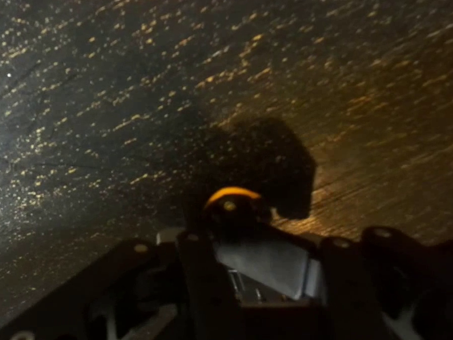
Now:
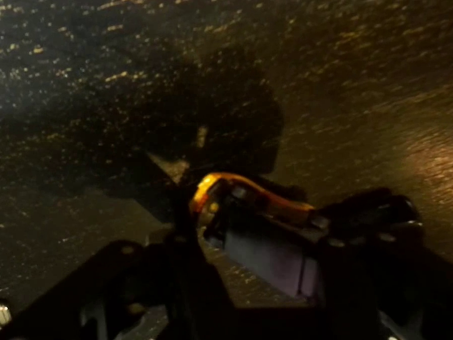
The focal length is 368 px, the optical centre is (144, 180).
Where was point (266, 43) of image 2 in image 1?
[272, 125]
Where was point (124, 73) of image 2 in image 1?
[145, 174]
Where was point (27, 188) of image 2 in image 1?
hidden
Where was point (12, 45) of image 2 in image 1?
[51, 171]
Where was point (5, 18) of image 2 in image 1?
[43, 152]
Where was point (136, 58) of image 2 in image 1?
[152, 161]
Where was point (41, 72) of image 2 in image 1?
[77, 187]
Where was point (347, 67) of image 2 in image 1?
[367, 128]
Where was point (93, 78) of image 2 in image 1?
[120, 183]
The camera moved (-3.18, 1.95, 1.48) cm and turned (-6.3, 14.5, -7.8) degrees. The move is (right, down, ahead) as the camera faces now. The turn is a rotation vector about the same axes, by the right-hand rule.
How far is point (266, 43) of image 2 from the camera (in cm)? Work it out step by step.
Match in image 1: (272, 125)
Lens distortion: small
Without the rotation = (272, 125) rotated by (6.3, -14.5, 7.8) degrees = (184, 98)
Disparity in x = 184 - 266 = -82 px
Pixels from centre = 184 - 144 = 40 px
Depth = (focal length * move right - pixels from centre * move ahead) / disparity = (368 * (-3.18) - 40 * 1.48) / (-82) = (-1170.24 - 59.2) / (-82) = -1229.44 / (-82) = 15.0 cm
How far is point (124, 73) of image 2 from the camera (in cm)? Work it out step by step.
Match in image 1: (145, 174)
Lens distortion: small
Without the rotation = (145, 174) rotated by (6.3, -14.5, 7.8) degrees = (53, 126)
Disparity in x = 53 - 124 = -71 px
Pixels from centre = 53 - 144 = -91 px
Depth = (focal length * move right - pixels from centre * move ahead) / disparity = (368 * (-3.18) - (-91) * 1.48) / (-71) = (-1170.24 - (-134.68)) / (-71) = -1035.56 / (-71) = 14.6 cm
